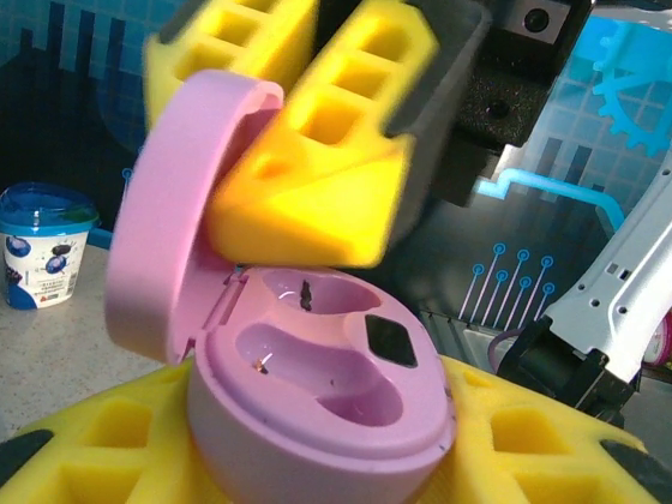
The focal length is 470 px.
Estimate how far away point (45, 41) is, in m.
0.645
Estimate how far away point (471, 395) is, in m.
0.071
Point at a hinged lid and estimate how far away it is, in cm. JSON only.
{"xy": [161, 228], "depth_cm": 6.3}
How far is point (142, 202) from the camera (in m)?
0.064
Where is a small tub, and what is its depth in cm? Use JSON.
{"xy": [43, 243], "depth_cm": 44.6}
